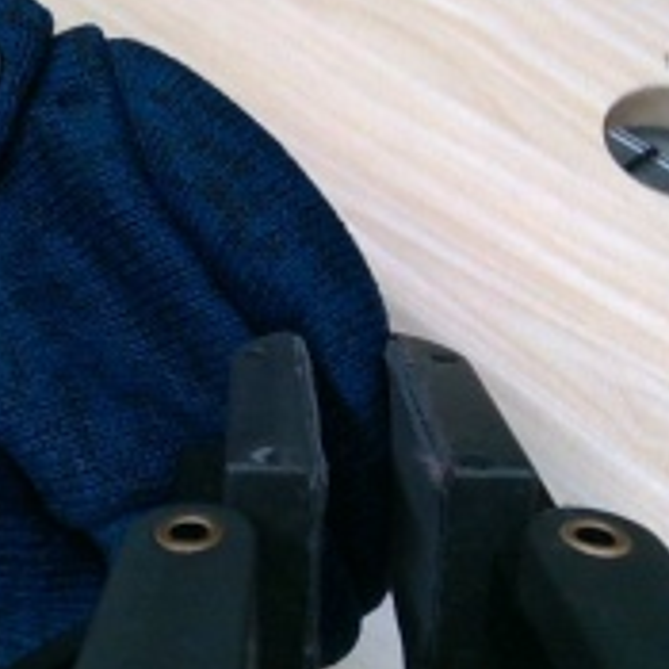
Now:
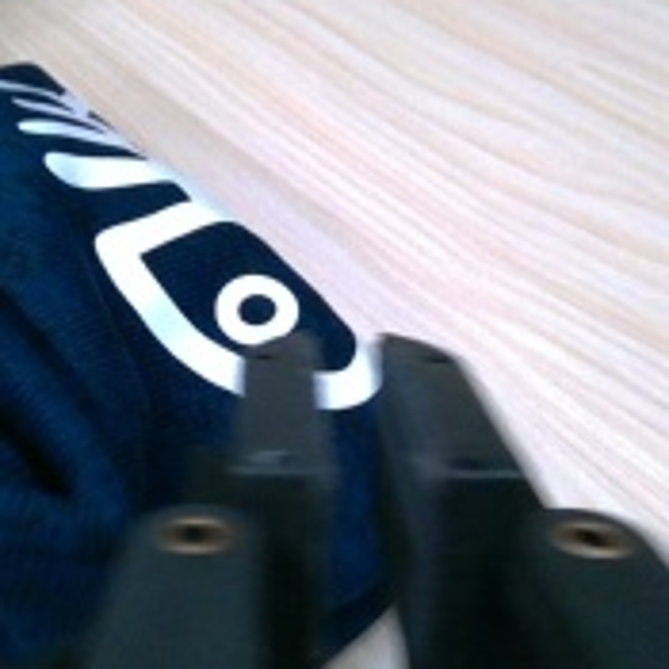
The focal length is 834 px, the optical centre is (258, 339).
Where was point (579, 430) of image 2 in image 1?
out of view
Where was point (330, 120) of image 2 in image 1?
hidden
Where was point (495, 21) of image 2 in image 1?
hidden
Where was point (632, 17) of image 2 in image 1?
[422, 126]
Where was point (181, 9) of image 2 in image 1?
out of view
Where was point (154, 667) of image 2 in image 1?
on the gripper
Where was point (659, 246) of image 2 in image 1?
hidden
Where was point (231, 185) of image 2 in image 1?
out of view
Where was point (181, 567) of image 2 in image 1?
on the gripper
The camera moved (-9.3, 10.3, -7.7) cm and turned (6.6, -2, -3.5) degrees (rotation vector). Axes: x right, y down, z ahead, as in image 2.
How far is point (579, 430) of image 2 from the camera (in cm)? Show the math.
Match in image 1: out of view, so can't triangulate
Depth ≈ 23.1 cm
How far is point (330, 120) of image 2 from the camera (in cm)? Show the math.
Match in image 1: hidden, so can't triangulate
Depth ≈ 31.5 cm
